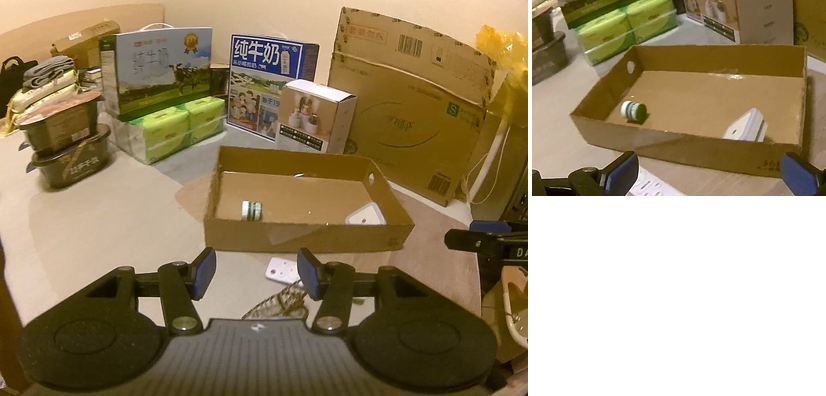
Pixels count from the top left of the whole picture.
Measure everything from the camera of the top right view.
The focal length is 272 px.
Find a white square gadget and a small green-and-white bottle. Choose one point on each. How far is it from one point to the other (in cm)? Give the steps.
White square gadget: at (747, 128), depth ≈ 31.4 cm
Small green-and-white bottle: at (634, 111), depth ≈ 42.1 cm
Gap across the image ≈ 16.5 cm
Depth gap = 42.1 − 31.4 = 10.7 cm
Total distance = √(gap across the image² + depth gap²) = √(16.5² + 10.7²) = 19.7 cm
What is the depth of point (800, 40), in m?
0.517
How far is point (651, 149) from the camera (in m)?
0.353
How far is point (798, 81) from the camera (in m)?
0.454
